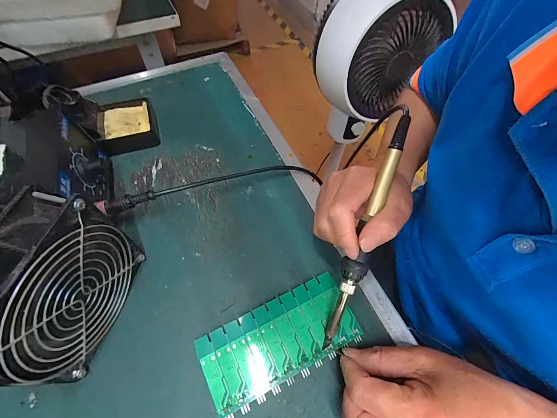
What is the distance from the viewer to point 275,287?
282 millimetres

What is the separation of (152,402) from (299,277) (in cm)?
16.6

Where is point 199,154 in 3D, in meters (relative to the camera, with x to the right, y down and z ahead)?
(-0.105, -0.072, 0.367)

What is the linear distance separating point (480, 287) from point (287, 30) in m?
2.217

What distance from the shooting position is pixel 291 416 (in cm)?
22.8

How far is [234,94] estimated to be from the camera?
42.3 centimetres

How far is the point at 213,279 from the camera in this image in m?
0.285

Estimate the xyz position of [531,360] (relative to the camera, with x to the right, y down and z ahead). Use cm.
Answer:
(20.1, 12.0, 22.2)

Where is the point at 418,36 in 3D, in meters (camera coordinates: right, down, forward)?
(0.246, -0.302, 0.488)

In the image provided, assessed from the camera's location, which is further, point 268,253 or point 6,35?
point 6,35

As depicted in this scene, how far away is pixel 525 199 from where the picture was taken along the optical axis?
20.5cm

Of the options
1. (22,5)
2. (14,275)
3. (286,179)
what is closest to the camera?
(14,275)

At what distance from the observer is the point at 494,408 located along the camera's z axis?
18.4cm

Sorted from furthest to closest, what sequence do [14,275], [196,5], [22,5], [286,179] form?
[196,5], [22,5], [286,179], [14,275]

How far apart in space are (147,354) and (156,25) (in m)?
0.578

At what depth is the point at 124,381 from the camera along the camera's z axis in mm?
241

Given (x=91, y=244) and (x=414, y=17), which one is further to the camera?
(x=414, y=17)

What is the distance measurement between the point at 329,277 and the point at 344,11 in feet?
1.521

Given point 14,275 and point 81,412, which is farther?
point 81,412

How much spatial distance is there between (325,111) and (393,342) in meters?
1.377

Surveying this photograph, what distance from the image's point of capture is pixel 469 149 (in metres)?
0.247

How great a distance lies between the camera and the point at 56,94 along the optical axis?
32.0 centimetres

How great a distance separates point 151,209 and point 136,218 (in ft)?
0.061
